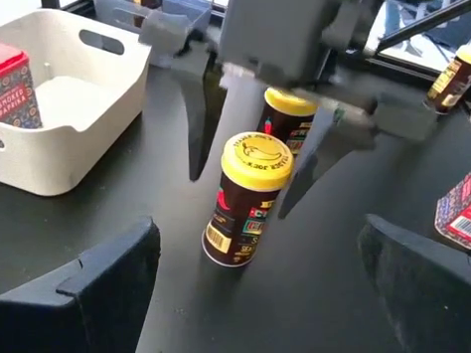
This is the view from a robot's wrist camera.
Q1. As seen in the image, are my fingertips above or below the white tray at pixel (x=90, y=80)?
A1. Below

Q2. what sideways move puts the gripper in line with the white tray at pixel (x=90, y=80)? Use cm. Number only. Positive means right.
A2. -18.7

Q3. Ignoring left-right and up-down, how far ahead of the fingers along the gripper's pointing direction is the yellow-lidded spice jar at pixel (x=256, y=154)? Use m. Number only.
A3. 0.101

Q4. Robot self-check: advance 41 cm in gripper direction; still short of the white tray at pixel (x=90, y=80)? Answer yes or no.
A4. No

